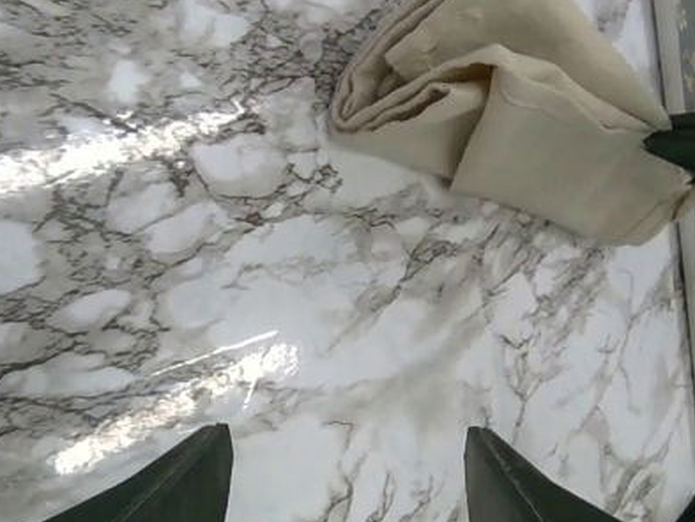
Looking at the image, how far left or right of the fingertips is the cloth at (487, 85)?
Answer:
4.9 centimetres to the right.
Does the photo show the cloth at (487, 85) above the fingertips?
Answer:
Yes.
